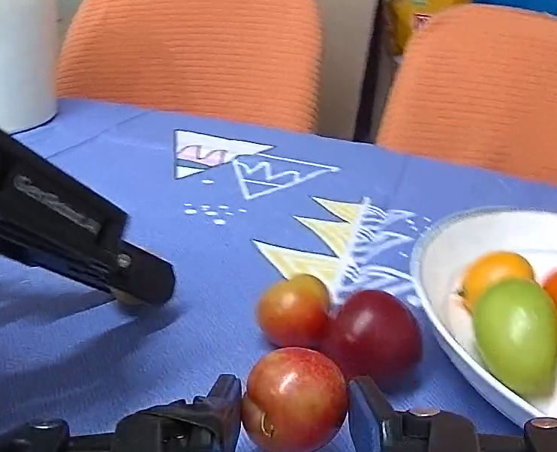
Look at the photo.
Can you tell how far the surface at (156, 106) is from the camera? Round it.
About 0.67 metres.
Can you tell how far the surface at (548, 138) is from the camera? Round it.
About 0.55 metres.
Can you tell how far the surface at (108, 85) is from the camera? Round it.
About 0.67 metres.
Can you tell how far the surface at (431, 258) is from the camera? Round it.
About 0.26 metres.
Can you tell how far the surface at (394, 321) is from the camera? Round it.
About 0.20 metres.
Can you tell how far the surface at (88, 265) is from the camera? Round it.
About 0.17 metres.
